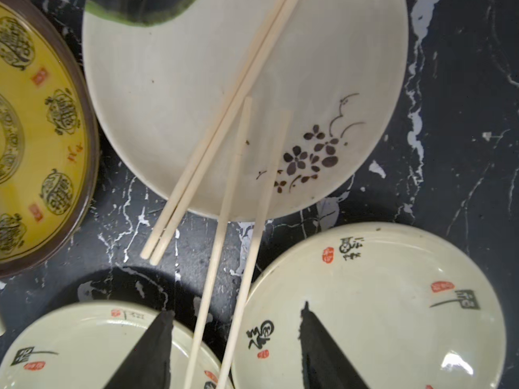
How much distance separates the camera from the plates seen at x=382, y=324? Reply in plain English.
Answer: The depth of the plates seen at x=382, y=324 is 16.3 cm.
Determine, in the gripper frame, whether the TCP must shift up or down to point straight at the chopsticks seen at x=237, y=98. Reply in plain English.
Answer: In the gripper frame, the vertical direction toward the chopsticks seen at x=237, y=98 is up.
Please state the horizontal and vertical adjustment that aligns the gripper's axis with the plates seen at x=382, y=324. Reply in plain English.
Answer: To line the gripper up with the plates seen at x=382, y=324 in its own frame, it should move 8.4 cm to the right and 6.2 cm down.
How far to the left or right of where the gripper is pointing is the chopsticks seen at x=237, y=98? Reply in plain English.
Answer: To be in line with the chopsticks seen at x=237, y=98, the fingertips should slide 0.6 cm to the left.
